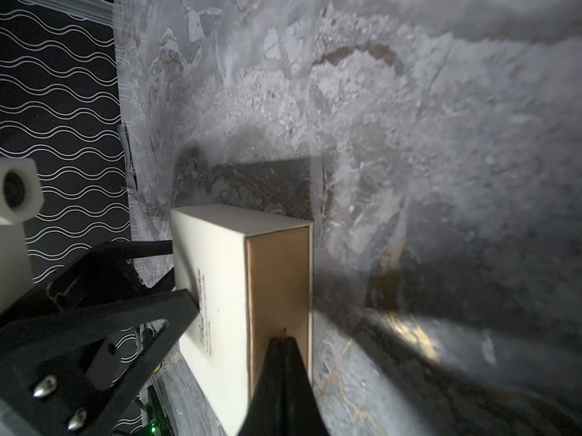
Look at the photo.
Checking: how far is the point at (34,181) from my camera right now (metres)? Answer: 0.121 m
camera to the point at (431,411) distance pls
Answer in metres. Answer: 0.077 m
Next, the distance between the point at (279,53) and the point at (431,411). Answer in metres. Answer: 0.142 m
